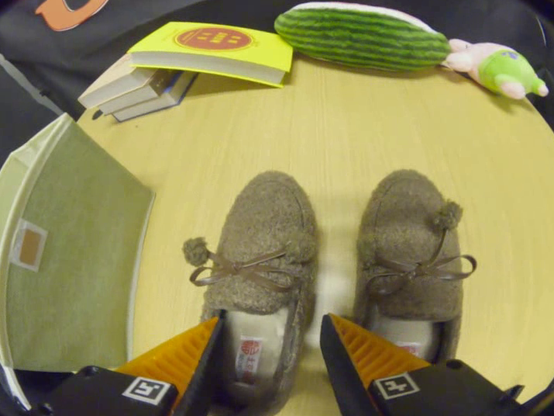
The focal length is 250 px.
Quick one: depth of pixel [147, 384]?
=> About 5.8 centimetres
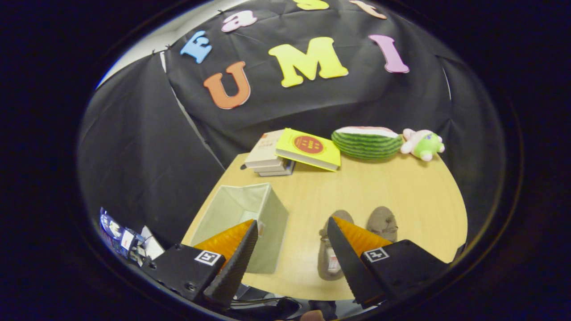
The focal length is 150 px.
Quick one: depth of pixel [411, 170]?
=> About 42.4 centimetres
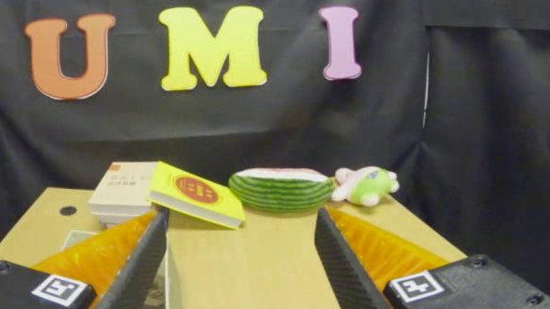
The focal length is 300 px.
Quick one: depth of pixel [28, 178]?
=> About 88.5 centimetres
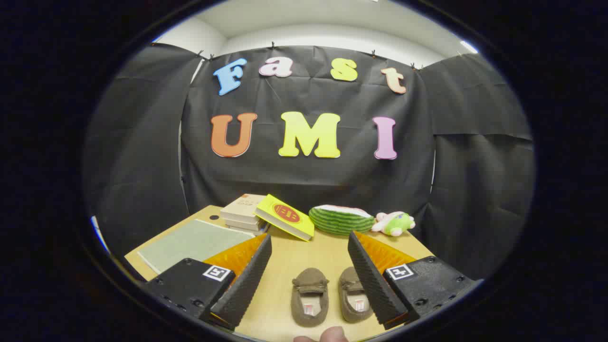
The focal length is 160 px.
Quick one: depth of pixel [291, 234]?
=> About 63.8 centimetres
